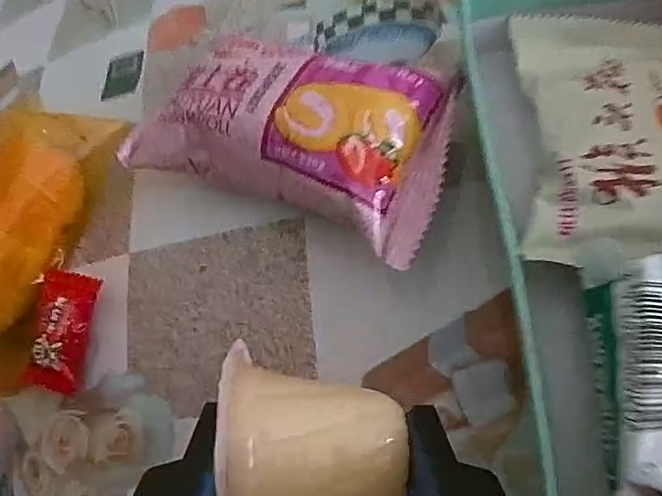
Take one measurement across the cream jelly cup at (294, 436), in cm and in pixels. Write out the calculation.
Real span: about 3.8 cm
Edges: (215, 436), (408, 436)
Apparent span = 408 - 215 = 193 px
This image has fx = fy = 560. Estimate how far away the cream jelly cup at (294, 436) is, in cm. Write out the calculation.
Depth = focal length * real span / apparent span = 560 * 3.8 / 193 = 11.0 cm
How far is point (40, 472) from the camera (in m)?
0.179
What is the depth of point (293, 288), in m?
0.176
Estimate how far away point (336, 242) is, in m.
0.177
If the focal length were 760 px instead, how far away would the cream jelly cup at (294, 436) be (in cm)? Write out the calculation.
Depth = focal length * real span / apparent span = 760 * 3.8 / 193 = 15.0 cm
